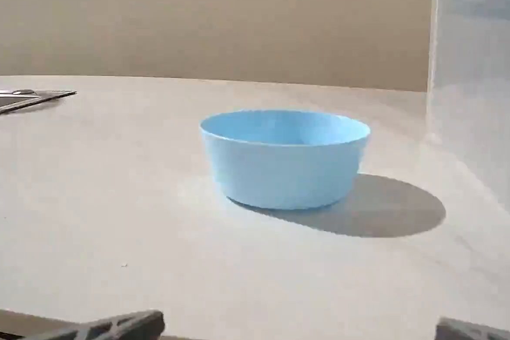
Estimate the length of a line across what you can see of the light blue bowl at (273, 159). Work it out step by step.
Actual size: about 9.7 cm
Edge pixels: (209, 157), (359, 161)
Size in pixels = sqrt((359 - 209)^2 + (161 - 157)^2) = 150 px
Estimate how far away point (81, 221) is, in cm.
24.6
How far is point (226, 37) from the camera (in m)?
1.116
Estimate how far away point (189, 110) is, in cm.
59.2
